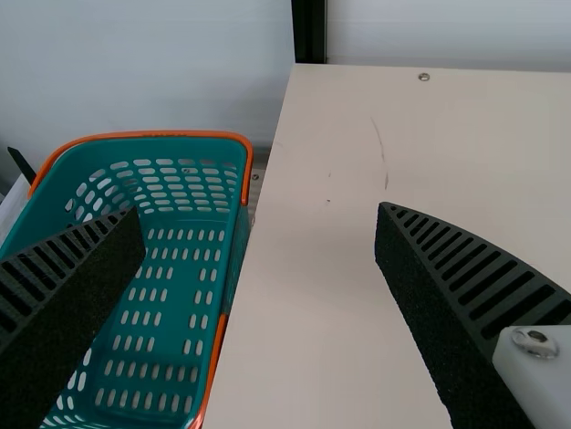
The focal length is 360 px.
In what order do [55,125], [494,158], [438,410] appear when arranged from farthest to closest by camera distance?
[55,125]
[494,158]
[438,410]

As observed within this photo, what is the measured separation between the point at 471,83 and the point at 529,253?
235 millimetres

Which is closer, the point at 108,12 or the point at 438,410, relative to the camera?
the point at 438,410

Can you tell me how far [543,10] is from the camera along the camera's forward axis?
1.428 feet

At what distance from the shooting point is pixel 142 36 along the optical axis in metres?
0.52

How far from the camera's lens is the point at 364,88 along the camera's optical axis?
1.529ft

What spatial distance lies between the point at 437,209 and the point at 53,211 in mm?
437

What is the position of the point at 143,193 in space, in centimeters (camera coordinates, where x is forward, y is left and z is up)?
(52.8, 21.2, 3.1)

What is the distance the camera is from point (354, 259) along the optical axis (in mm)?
351

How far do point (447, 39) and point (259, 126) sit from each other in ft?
1.06

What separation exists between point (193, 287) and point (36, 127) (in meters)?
0.52

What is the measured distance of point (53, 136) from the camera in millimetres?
735

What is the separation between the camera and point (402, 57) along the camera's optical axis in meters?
0.51

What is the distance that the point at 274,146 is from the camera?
17.09 inches

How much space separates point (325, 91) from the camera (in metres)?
0.47

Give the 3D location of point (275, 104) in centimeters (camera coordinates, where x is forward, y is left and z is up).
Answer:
(59.4, 1.8, 18.5)

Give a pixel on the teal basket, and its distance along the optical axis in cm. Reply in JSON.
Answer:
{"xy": [156, 278], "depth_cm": 50.8}

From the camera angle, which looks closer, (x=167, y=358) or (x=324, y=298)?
(x=324, y=298)
